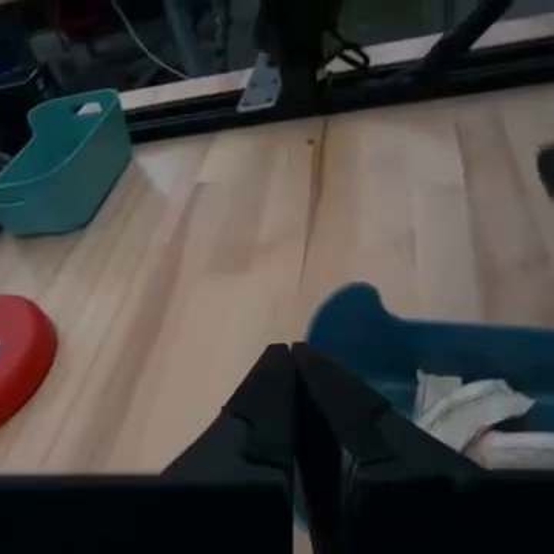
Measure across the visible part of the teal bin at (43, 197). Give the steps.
True size ~ 20.0 cm
Edges: (2, 223), (121, 105)
Apparent size = sqrt((121 - 2)**2 + (223 - 105)**2) = 168 px
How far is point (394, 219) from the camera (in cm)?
43.6
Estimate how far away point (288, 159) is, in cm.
55.4
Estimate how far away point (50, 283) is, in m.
0.505
